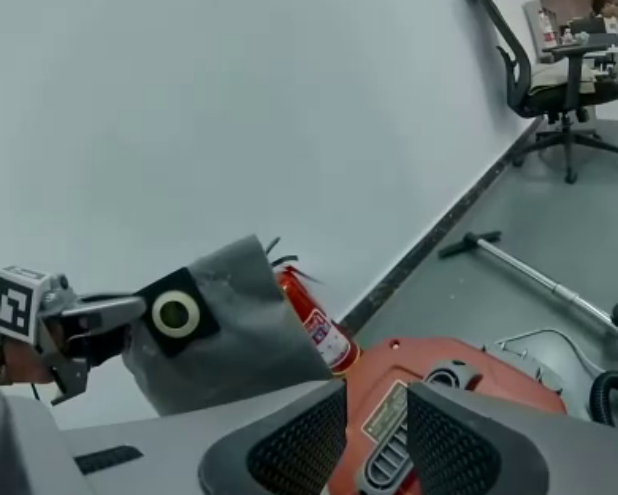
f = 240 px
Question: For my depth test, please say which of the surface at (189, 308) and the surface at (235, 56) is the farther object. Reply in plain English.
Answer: That's the surface at (235, 56).

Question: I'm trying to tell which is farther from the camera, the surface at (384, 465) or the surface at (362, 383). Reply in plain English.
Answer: That's the surface at (362, 383).

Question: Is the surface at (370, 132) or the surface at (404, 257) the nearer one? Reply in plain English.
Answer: Looks like the surface at (370, 132).

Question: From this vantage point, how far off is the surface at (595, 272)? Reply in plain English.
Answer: Maybe 39 cm.

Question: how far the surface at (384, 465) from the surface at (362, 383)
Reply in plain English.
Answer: Around 10 cm.

